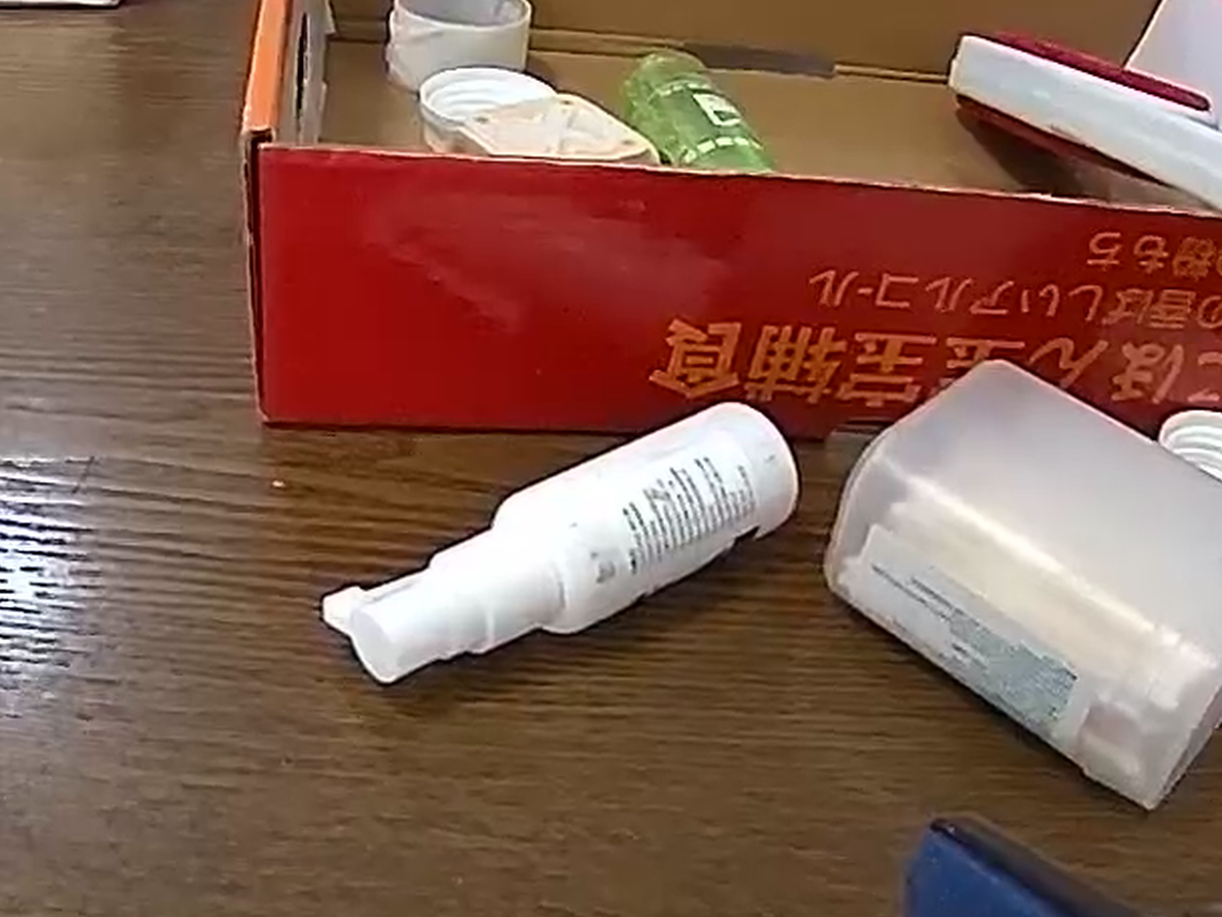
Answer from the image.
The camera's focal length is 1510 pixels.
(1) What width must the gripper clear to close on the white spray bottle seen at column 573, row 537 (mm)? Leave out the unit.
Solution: 29
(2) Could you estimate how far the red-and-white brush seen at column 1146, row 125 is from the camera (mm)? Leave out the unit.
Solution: 342
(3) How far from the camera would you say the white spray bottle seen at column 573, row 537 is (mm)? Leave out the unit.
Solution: 274
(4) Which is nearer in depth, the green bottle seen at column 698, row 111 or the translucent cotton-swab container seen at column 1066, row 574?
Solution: translucent cotton-swab container
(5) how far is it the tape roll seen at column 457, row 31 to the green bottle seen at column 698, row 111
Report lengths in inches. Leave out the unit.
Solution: 3.7
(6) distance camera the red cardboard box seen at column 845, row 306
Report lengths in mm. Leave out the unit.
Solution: 315
